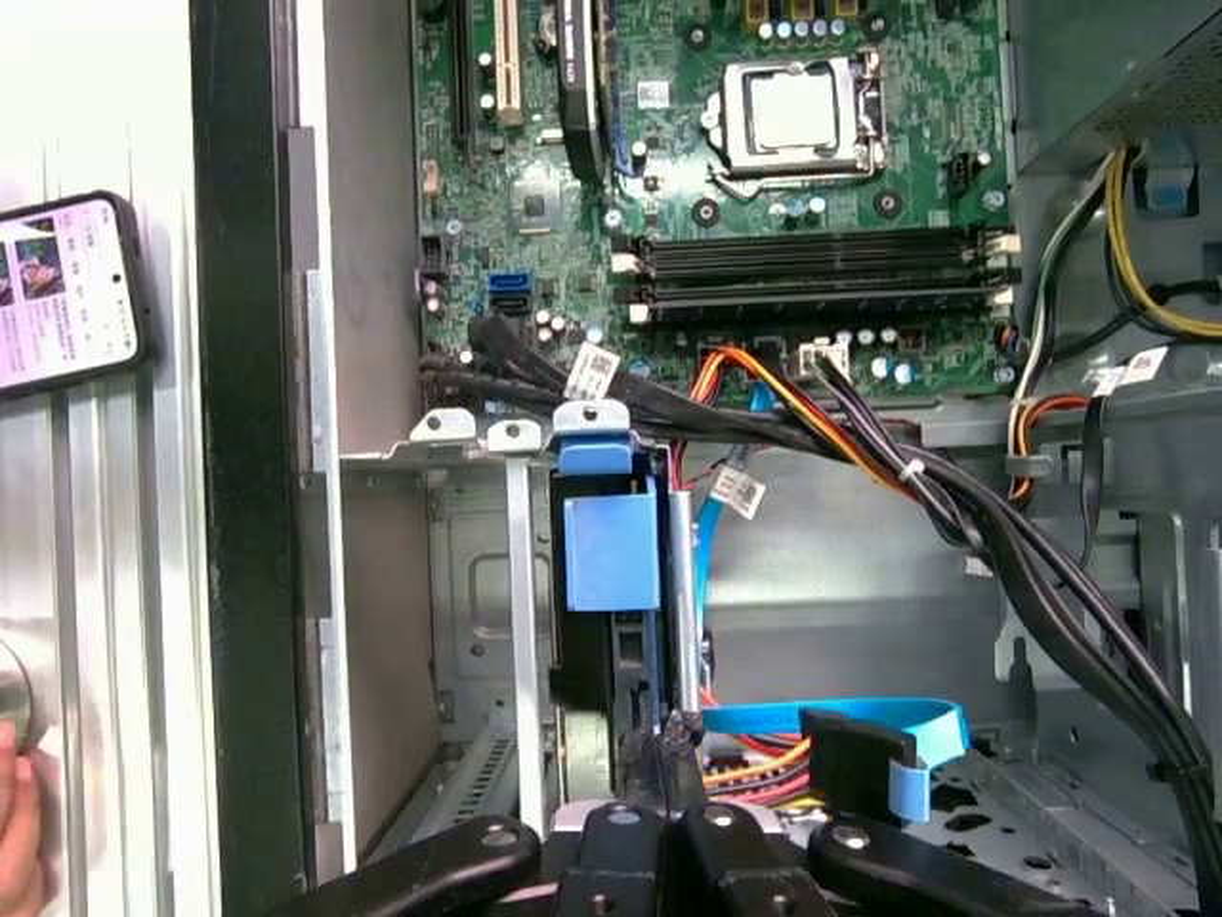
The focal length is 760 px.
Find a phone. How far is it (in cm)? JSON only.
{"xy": [67, 287], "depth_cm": 32.8}
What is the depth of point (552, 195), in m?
0.316
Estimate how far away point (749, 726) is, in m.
0.214
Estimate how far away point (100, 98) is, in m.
0.341
